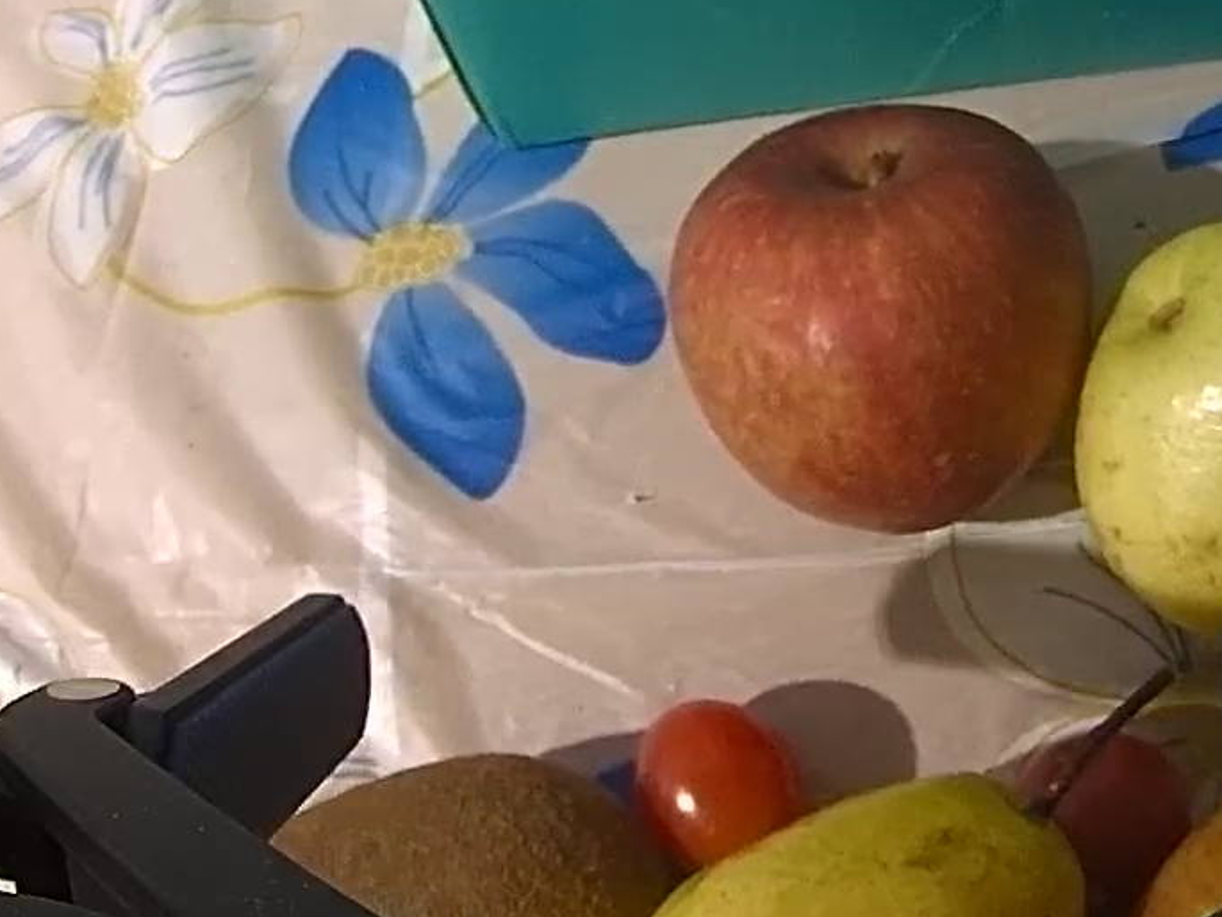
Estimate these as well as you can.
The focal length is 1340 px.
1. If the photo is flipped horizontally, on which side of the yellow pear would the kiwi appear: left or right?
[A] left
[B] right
[B]
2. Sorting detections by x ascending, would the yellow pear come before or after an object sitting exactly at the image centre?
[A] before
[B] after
[B]
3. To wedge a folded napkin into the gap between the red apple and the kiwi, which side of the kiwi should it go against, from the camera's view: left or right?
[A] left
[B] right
[B]
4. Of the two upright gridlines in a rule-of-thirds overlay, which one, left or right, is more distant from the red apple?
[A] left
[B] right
[A]
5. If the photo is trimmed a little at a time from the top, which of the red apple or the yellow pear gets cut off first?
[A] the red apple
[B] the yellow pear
[A]
